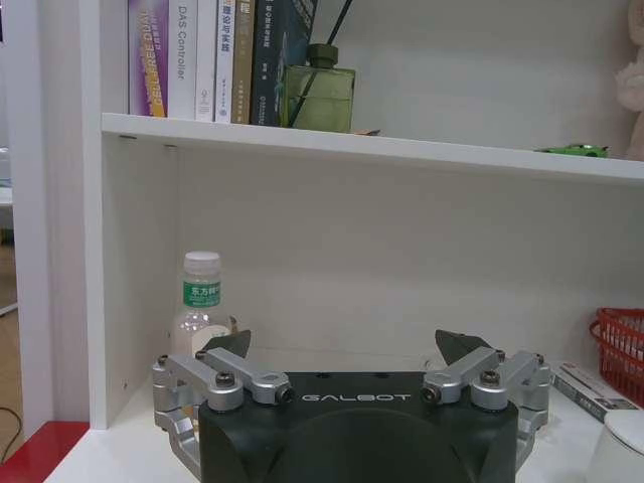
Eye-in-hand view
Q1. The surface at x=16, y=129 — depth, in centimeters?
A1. approx. 61.3cm

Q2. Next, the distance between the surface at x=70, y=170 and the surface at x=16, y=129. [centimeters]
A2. approx. 9.6cm

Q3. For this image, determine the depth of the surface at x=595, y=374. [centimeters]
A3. approx. 69.4cm

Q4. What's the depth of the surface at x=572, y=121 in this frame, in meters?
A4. approx. 0.645m

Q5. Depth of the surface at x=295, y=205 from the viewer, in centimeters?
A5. approx. 65.2cm

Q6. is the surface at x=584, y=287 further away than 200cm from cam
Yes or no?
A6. no

